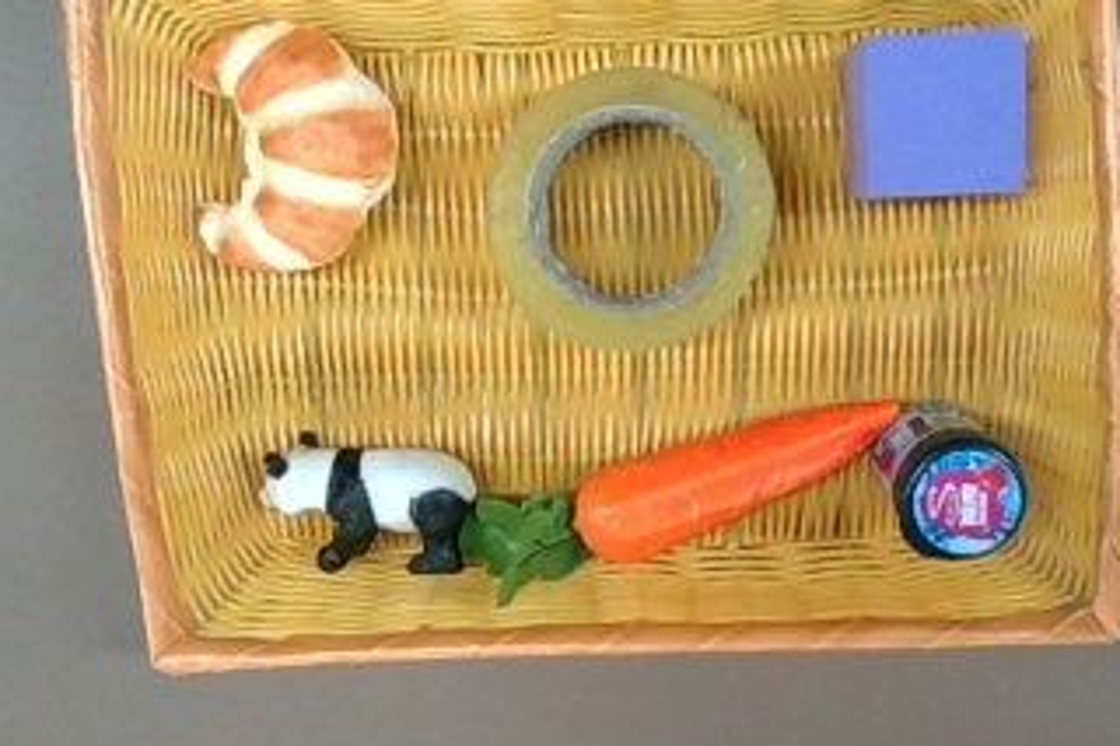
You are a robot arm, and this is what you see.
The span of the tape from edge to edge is 11.3 cm.
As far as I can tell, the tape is 53.5 cm from the camera.
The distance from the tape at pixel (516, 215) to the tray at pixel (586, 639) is 17.1 cm.
